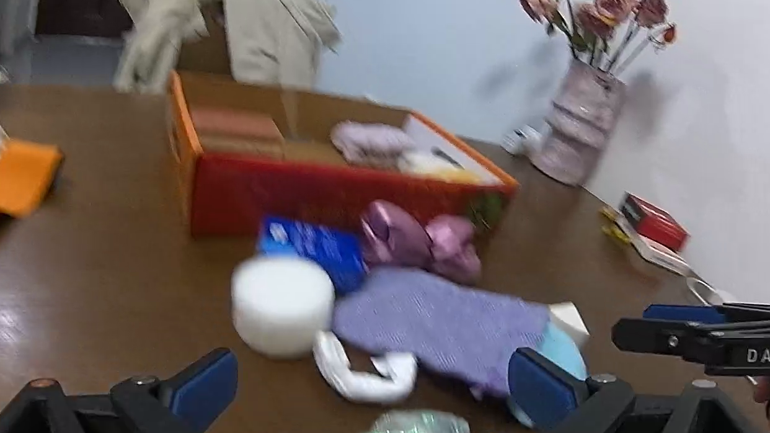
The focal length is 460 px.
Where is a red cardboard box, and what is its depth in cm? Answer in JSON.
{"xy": [351, 192], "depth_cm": 37.1}
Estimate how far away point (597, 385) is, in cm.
9.7
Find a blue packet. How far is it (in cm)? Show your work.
Pixel: (315, 247)
Opposite edges: (262, 222), (365, 274)
Span in pixels = sqrt((365 - 262)**2 + (274 - 222)**2) = 115 px
Physical span ~ 8.5 cm
Depth = focal length * physical span / span in pixels = 460 * 8.5 / 115 = 34.0 cm
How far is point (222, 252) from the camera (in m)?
0.331
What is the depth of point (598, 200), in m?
0.862
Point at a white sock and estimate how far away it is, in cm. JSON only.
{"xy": [364, 380], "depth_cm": 24.3}
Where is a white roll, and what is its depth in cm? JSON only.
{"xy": [280, 306], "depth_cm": 25.1}
